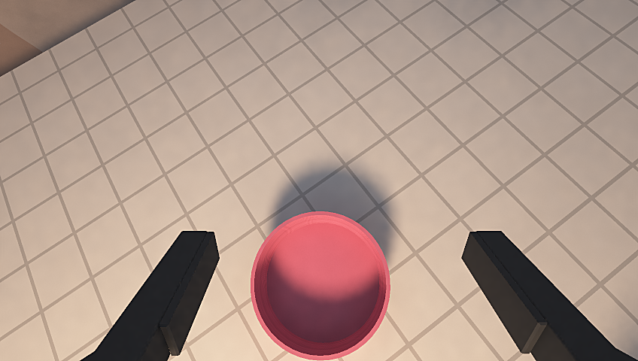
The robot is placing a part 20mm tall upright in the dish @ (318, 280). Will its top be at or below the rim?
yes

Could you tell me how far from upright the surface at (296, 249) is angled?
approx. 90 degrees

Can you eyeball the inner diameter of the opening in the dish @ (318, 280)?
approx. 100mm

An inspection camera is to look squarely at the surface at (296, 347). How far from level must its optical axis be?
approx. 3 degrees

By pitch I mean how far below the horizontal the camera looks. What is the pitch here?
approx. 72 degrees

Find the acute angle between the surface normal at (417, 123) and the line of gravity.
approx. 0 degrees

